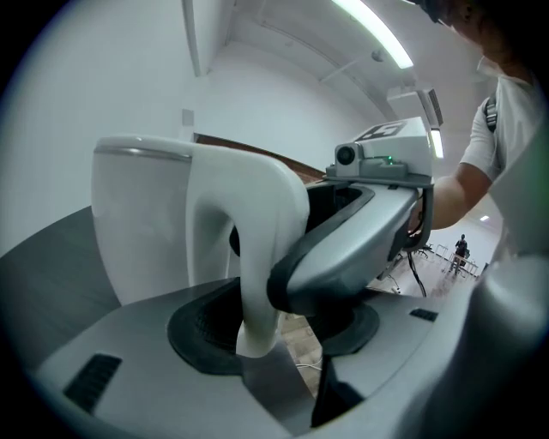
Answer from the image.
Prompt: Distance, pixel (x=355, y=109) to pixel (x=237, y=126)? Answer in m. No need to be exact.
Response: 2.48

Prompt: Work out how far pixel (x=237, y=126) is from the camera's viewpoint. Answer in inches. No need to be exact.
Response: 59

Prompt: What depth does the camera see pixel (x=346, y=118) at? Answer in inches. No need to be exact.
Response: 79

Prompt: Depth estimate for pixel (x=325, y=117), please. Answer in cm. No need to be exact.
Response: 187

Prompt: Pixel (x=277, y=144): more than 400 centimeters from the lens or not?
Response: no

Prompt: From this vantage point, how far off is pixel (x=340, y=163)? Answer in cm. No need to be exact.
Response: 12

